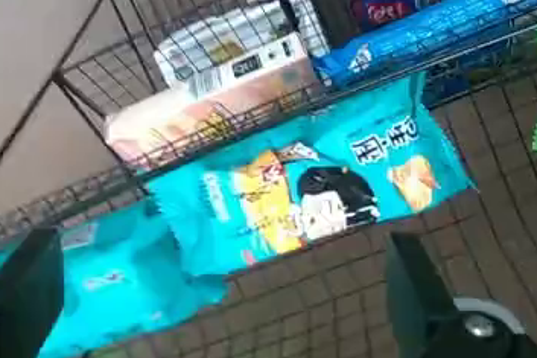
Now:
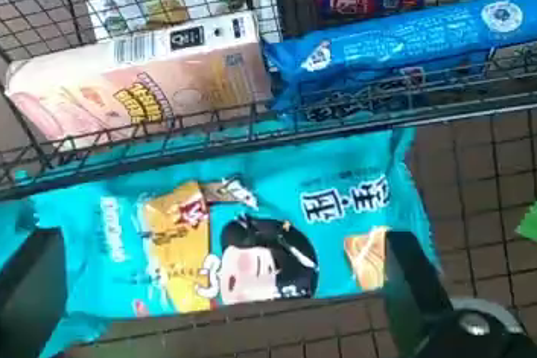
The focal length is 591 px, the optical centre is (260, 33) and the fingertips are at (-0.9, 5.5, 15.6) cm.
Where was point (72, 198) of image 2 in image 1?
[180, 179]
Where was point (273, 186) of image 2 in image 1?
[327, 142]
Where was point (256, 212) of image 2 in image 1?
[318, 163]
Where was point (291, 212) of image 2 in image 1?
[345, 159]
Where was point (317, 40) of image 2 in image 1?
[357, 45]
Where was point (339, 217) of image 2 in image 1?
[383, 155]
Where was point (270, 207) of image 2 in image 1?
[328, 158]
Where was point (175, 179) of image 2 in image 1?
[254, 149]
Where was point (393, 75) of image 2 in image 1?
[429, 60]
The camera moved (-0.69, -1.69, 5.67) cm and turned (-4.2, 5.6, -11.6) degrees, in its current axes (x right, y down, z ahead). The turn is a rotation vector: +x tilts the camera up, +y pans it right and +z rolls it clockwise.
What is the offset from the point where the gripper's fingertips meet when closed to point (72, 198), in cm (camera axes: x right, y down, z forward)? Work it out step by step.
Same point in image 1: (180, 179)
Lens distortion: small
Corrected for the turn = (180, 179) rotated by (4.2, -5.6, 11.6) degrees = (98, 112)
Parallax in y = 112 - 198 = -86 px
Pixels from centre = 112 - 33 = 79 px
Depth = (focal length · move down - pixels from centre · move ahead) / parallax = (591 · (-1.69) - 79 · 5.67) / (-86) = (-998.79 - 447.93) / (-86) = -1446.72 / (-86) = 16.8 cm
Right of the camera = (x - centre x) · depth / focal length = (72 - 260) · 16.8 / 591 = -5.3 cm
Down from the camera = (y - centre y) · depth / focal length = (198 - 33) · 16.8 / 591 = 4.7 cm
Offset = (right, down, depth) - fingertips = (-5.3, 4.7, 16.8) - (-0.9, 5.5, 15.6) = (-4.4, -0.8, 1.2) cm
If I closed now, would that point be between the fingertips? maybe
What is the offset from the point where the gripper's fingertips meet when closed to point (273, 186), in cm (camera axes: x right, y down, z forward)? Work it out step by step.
Same point in image 1: (327, 142)
Lens distortion: small
Corrected for the turn = (327, 142) rotated by (4.2, -5.6, 11.6) degrees = (250, 103)
Parallax in y = 103 - 186 = -83 px
Pixels from centre = 103 - 33 = 70 px
Depth = (focal length · move down - pixels from centre · move ahead) / parallax = (591 · (-1.69) - 70 · 5.67) / (-83) = (-998.79 - 396.9) / (-83) = -1395.69 / (-83) = 16.8 cm
Right of the camera = (x - centre x) · depth / focal length = (273 - 260) · 16.8 / 591 = 0.4 cm
Down from the camera = (y - centre y) · depth / focal length = (186 - 33) · 16.8 / 591 = 4.3 cm
Offset = (right, down, depth) - fingertips = (0.4, 4.3, 16.8) - (-0.9, 5.5, 15.6) = (1.3, -1.2, 1.2) cm
If I closed now, would that point be between the fingertips? maybe
